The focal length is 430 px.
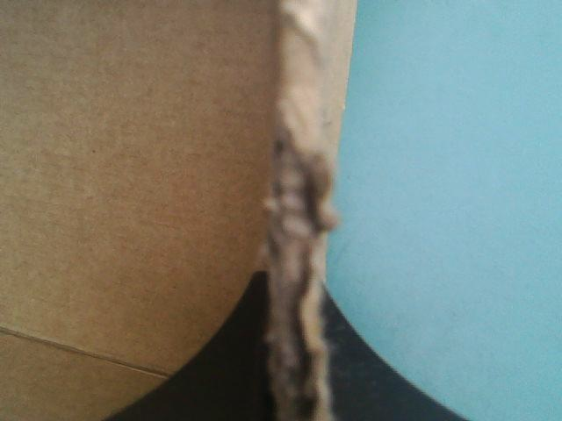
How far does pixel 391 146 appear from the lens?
305 mm

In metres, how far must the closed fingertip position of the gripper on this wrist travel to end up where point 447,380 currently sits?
0.194

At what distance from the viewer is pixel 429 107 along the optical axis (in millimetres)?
310

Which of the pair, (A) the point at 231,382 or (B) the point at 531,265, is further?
(B) the point at 531,265

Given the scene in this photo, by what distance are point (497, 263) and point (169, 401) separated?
0.876 ft

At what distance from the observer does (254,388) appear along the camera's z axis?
68 mm

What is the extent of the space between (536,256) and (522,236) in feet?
0.048

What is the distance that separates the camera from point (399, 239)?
0.288m

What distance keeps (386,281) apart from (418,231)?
0.130 ft

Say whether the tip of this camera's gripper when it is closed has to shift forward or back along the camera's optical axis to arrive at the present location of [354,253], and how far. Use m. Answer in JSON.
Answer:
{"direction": "forward", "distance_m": 0.166}

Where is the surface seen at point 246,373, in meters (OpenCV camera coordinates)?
(-0.006, 0.030, 0.072)

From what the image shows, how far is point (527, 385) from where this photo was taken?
262 mm

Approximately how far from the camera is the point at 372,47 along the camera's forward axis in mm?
326

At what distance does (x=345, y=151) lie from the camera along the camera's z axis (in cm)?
30.7

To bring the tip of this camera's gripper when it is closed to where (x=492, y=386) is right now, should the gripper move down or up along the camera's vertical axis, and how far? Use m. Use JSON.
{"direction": "down", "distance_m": 0.086}

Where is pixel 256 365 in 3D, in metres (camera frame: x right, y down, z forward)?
(-0.004, 0.030, 0.075)

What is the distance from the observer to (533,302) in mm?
273

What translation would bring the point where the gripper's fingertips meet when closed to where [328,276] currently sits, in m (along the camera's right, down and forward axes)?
(0.031, 0.025, 0.164)

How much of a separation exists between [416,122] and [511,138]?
0.064 meters

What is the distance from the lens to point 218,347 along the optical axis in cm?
8.1

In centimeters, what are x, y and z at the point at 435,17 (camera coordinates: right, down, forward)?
(11.6, -13.0, 32.9)

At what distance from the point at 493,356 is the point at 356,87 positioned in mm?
199

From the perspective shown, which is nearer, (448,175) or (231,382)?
(231,382)

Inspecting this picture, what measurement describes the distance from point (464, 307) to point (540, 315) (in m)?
0.045

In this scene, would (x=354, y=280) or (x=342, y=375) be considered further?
(x=354, y=280)
